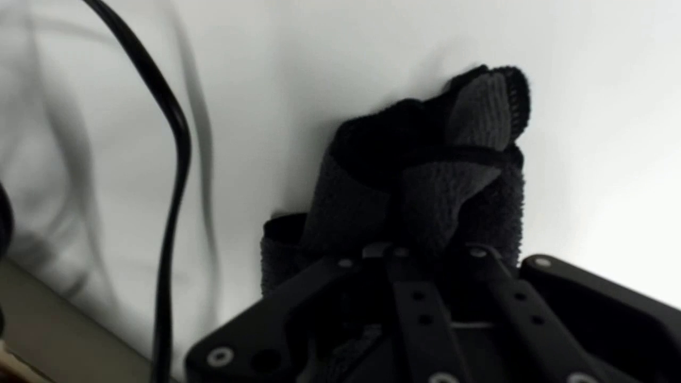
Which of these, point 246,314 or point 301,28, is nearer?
point 246,314

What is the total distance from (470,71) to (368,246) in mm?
92

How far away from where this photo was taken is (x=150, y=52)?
176 millimetres

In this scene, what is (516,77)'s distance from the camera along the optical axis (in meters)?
0.140

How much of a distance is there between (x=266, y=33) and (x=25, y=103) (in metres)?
0.117

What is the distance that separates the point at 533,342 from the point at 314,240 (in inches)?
3.39

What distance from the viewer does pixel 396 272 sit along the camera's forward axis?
0.115m

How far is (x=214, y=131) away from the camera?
180mm

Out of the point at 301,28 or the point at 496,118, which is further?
the point at 301,28

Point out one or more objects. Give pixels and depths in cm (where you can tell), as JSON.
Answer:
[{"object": "black cable", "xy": [177, 133]}, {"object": "black towel", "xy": [351, 213], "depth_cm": 14.4}]

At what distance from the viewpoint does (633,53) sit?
17.3cm

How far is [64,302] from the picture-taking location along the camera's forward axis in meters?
0.190

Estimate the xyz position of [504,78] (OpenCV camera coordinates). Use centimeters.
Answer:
(5.7, -4.1, 13.9)

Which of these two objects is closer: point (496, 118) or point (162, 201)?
point (496, 118)

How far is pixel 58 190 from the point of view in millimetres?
186

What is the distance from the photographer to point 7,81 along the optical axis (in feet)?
0.591

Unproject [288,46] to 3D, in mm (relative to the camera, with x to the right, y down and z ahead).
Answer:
(-24, -65, 174)

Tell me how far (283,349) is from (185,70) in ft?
0.459
